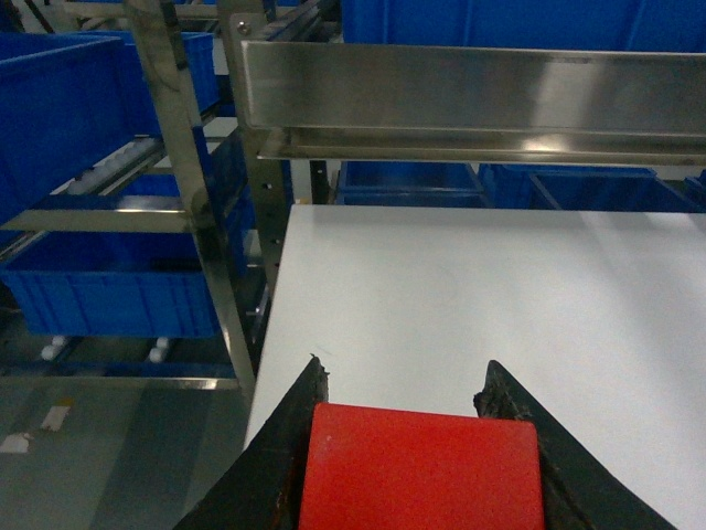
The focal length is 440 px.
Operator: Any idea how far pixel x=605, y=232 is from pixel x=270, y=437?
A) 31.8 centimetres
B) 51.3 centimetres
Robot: B)
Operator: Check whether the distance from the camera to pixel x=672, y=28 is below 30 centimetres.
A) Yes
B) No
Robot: B)
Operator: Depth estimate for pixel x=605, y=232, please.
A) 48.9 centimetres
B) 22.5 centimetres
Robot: A)
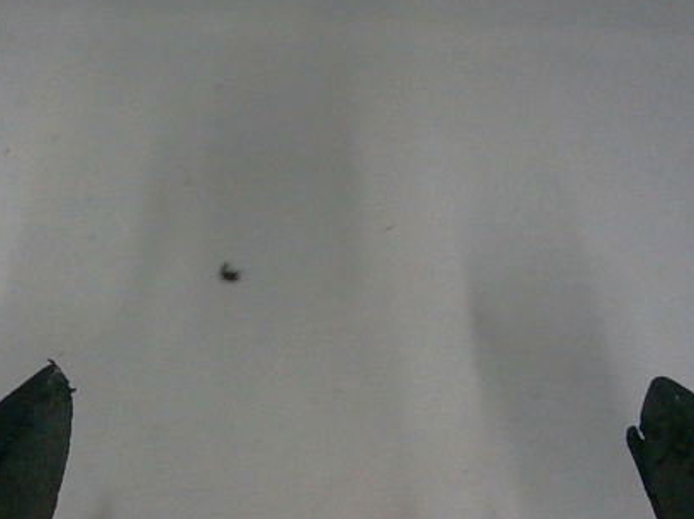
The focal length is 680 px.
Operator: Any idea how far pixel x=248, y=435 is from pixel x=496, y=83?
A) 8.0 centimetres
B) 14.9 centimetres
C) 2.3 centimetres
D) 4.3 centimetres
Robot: B)
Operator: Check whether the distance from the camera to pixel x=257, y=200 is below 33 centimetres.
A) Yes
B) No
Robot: A)
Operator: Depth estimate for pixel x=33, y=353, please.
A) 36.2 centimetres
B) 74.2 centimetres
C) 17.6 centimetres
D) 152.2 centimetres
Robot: C)
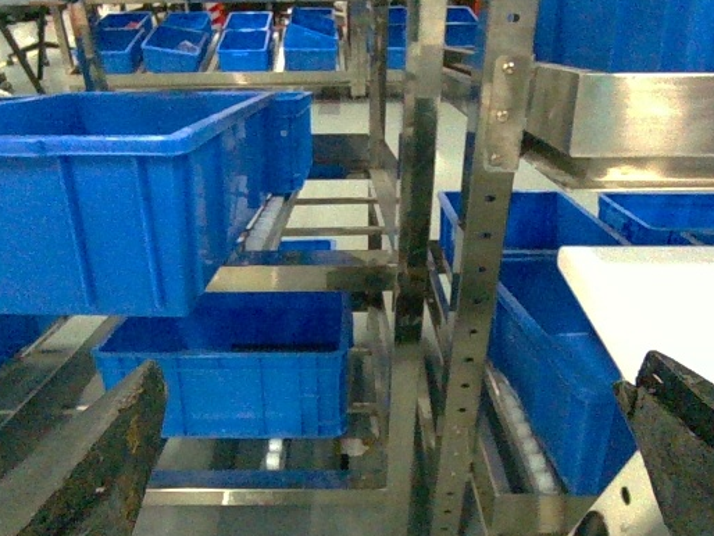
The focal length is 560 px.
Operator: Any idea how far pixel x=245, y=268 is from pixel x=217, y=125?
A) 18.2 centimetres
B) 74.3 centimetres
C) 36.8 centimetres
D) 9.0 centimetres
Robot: A)
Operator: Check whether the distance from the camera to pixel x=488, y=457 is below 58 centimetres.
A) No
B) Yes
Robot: A)
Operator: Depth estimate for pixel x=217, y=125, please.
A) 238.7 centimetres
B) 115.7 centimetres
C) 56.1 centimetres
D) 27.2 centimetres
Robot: C)
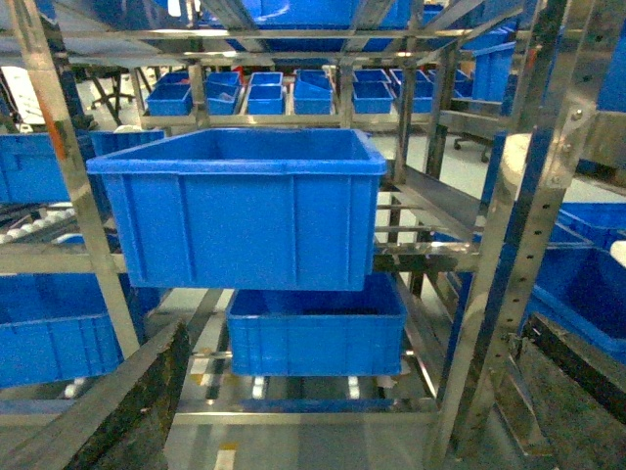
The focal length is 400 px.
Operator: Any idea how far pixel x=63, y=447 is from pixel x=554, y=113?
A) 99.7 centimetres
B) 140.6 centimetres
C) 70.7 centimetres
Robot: C)
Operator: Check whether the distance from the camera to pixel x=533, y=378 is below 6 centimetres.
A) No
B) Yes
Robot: A)
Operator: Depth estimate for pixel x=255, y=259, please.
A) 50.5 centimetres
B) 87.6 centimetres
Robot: A)
